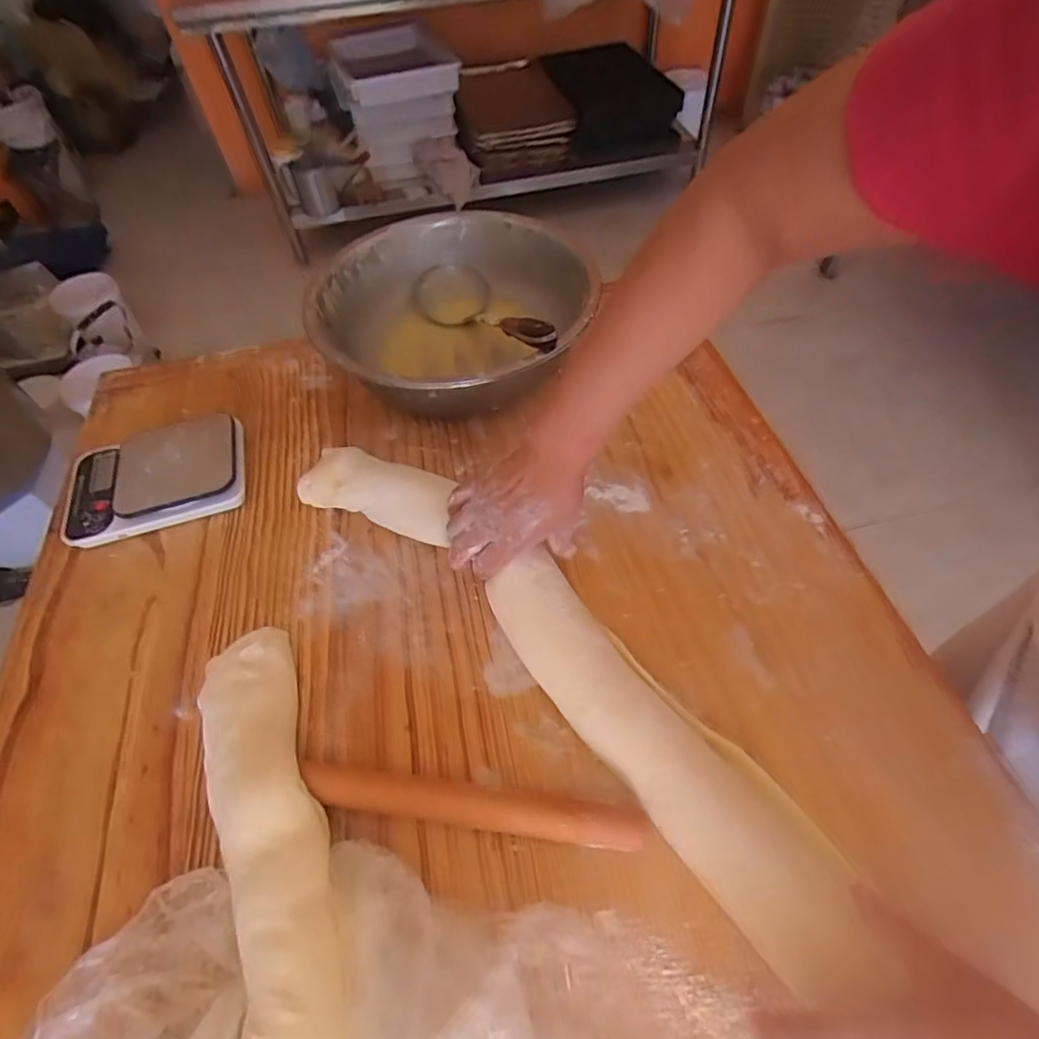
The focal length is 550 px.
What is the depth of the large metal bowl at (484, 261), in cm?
67.7
